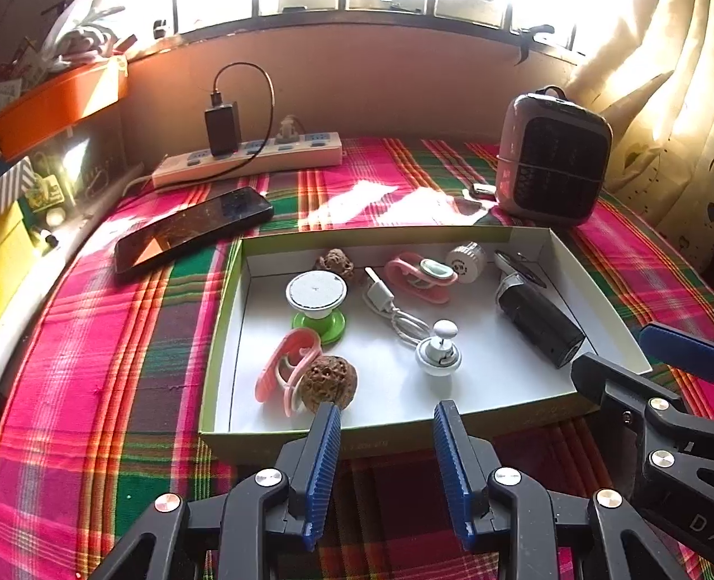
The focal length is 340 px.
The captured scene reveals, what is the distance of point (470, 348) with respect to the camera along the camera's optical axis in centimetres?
20.0

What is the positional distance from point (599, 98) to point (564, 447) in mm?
607

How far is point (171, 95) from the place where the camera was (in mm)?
452

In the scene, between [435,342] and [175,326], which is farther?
[175,326]

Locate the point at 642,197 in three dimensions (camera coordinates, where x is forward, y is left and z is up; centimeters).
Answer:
(54.5, -61.5, 22.5)

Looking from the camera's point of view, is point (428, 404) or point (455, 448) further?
point (428, 404)

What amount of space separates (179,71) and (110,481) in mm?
575

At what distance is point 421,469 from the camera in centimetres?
14.7

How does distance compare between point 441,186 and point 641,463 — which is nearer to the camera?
point 641,463

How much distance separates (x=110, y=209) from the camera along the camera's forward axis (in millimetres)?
388

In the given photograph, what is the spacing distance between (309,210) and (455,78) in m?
0.378

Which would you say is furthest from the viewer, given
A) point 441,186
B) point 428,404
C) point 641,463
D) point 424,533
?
point 441,186

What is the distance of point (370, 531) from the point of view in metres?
0.125

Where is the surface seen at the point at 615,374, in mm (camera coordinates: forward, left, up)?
(99, -96, -29)

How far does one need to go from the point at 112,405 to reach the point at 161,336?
2.37 inches

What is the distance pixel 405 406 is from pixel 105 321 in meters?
0.234

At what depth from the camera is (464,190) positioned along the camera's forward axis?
1.215ft

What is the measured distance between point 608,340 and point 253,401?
223mm

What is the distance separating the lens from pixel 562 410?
0.478 feet

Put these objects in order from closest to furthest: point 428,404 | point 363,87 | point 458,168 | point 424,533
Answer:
point 424,533 → point 428,404 → point 458,168 → point 363,87

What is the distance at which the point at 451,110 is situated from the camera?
0.518m

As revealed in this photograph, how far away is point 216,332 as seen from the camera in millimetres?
164

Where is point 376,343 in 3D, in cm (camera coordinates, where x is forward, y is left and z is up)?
(20.3, -1.1, -3.1)
